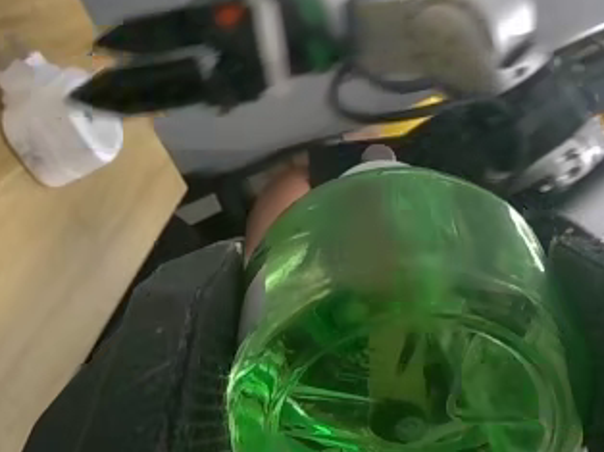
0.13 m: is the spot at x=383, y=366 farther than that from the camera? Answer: nope
